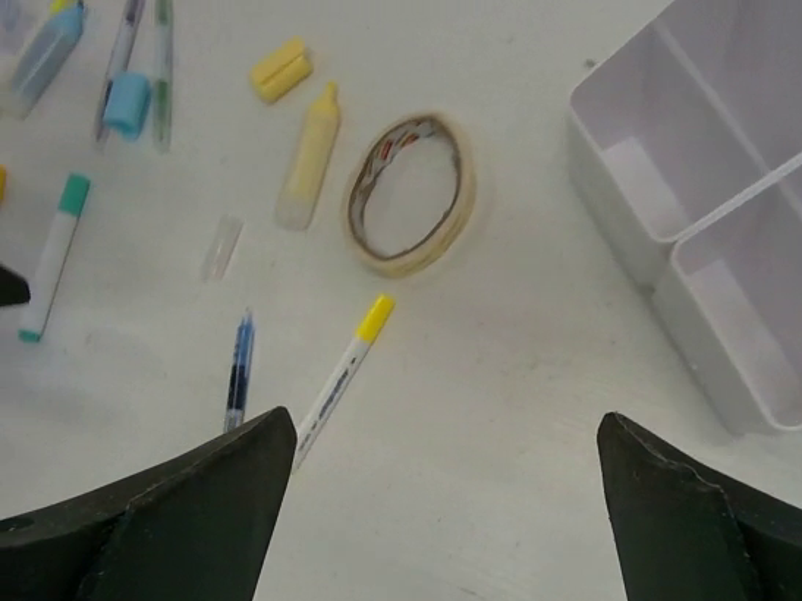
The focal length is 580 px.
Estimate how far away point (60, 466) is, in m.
0.370
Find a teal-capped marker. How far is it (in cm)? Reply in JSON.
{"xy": [44, 285], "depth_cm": 39.1}
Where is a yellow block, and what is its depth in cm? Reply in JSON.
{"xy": [288, 65], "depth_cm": 38.1}
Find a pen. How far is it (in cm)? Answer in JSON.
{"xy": [239, 380], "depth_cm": 35.4}
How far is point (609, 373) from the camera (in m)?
0.321
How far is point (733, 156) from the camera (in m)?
0.253
